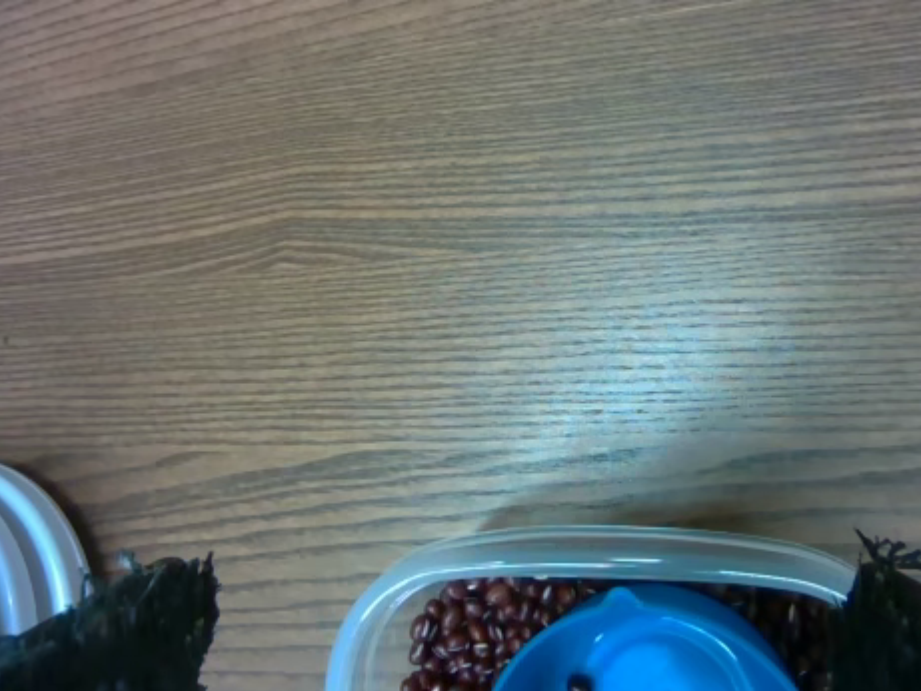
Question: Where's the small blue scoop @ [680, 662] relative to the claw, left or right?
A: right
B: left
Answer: A: right

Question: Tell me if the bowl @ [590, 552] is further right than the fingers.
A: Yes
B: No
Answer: A: Yes

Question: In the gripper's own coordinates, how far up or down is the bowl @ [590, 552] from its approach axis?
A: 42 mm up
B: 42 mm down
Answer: B: 42 mm down

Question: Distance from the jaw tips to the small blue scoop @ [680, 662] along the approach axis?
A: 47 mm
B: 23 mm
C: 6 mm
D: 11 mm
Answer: A: 47 mm

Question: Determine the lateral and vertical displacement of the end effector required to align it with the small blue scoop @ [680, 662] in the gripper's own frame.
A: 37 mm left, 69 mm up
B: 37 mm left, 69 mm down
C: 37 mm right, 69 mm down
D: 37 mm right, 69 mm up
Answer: C: 37 mm right, 69 mm down

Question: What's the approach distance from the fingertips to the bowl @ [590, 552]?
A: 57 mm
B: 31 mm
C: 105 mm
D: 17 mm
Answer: A: 57 mm

